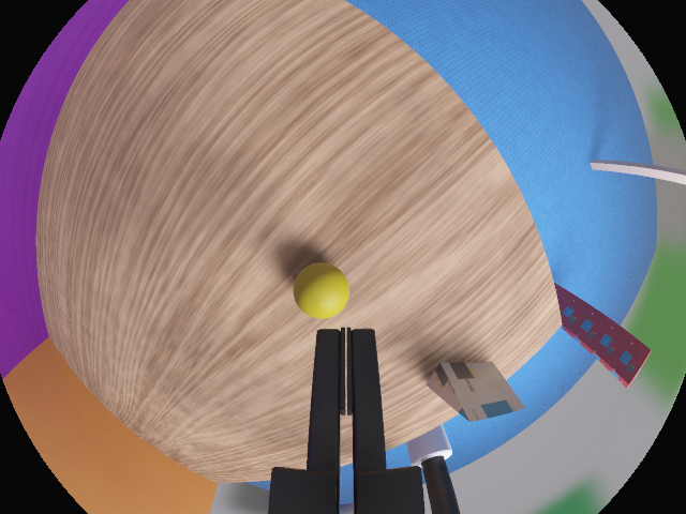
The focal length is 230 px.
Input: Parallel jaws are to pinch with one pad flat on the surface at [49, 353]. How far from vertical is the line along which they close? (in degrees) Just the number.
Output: 90
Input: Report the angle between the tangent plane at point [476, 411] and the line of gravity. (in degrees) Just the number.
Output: 0
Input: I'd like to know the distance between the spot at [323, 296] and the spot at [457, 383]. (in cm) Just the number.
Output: 18
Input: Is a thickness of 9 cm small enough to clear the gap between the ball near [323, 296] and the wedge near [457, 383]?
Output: Yes.
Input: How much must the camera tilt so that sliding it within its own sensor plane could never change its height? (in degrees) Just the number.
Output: 18
